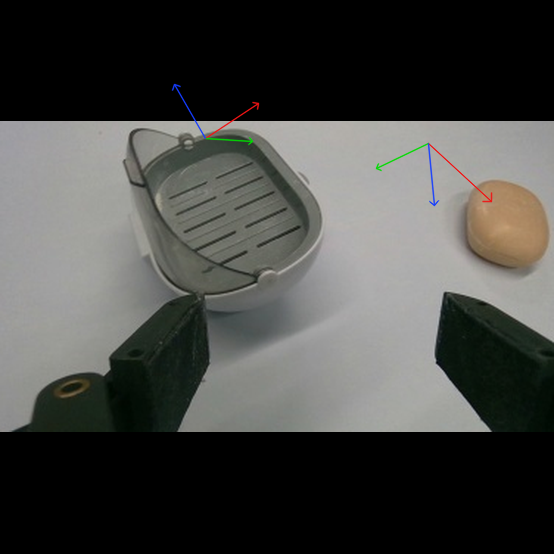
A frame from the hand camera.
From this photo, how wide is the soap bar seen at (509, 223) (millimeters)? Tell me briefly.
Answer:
The real width of the soap bar seen at (509, 223) is roughly 59 mm.
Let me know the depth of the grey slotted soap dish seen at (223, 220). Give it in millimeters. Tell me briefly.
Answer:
Measured from the camera, the grey slotted soap dish seen at (223, 220) is 183 mm away.
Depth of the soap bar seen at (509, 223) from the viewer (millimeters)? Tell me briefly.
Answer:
The soap bar seen at (509, 223) is at a depth of 227 mm.
